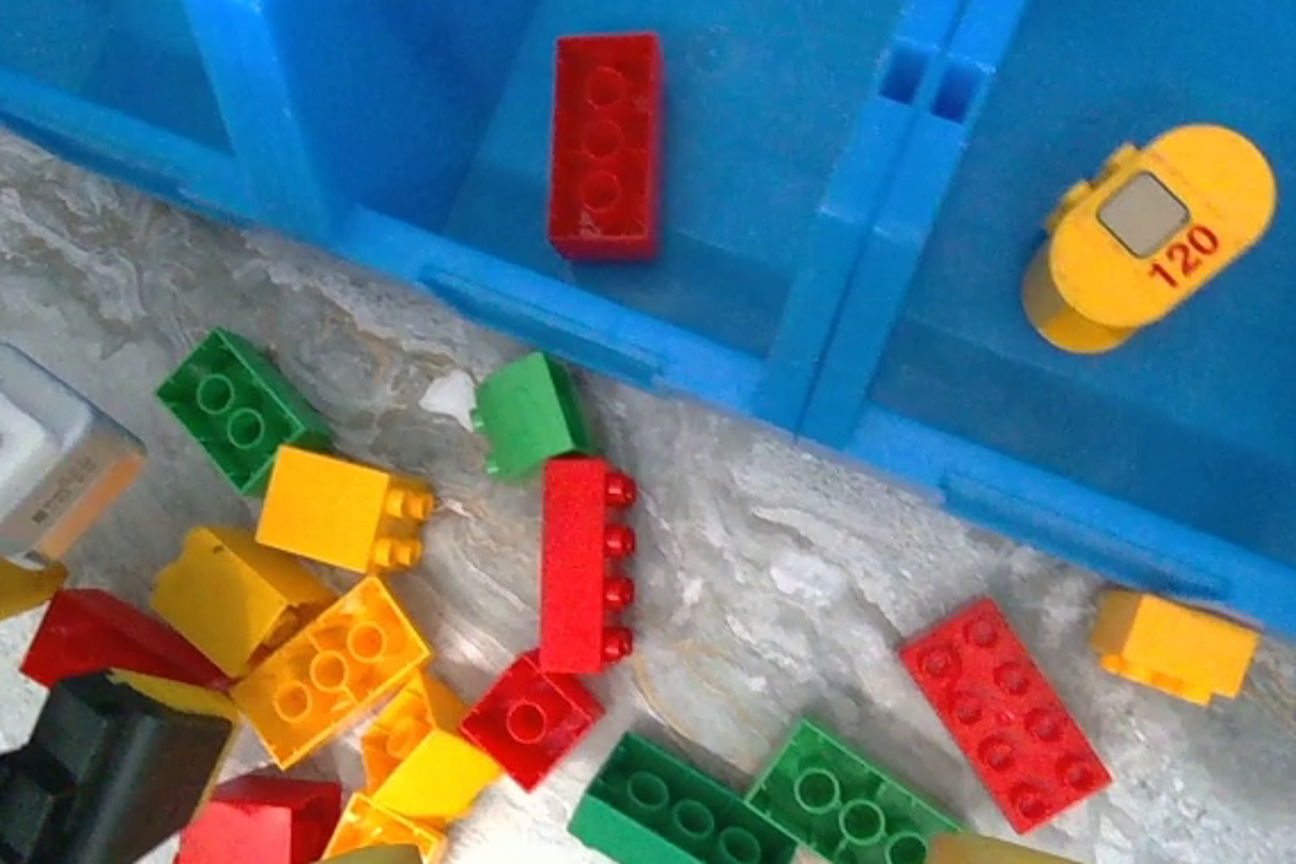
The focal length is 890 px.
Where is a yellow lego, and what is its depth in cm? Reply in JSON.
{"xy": [1172, 210], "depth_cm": 23.9}
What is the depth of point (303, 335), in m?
0.311
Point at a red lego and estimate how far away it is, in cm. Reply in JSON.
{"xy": [1024, 749], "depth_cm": 25.8}
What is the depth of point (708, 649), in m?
0.289
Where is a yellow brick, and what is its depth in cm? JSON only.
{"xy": [237, 596], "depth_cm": 27.7}
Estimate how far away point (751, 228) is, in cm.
28.7
